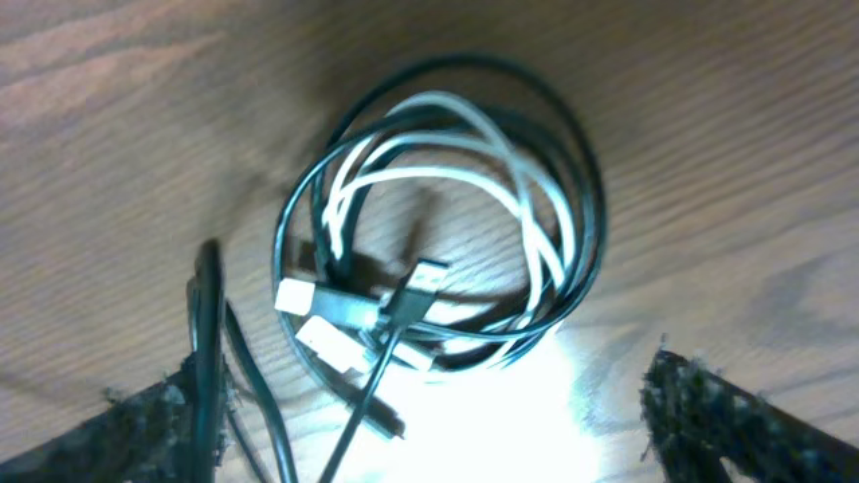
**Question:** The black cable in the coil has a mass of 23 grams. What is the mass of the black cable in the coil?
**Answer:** 23 grams

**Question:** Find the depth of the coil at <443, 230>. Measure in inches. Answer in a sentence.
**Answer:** As far as I can tell, the coil at <443, 230> is 7.2 inches from the camera.

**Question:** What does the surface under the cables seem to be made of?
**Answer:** Wood

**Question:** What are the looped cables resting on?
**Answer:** The looped cables are lying on a brown tabletop with a visible grain.

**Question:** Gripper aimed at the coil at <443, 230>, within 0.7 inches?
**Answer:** Yes.

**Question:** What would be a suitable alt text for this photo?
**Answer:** Black and white USB cables coiled together, seen from above between dark gripper fingers.

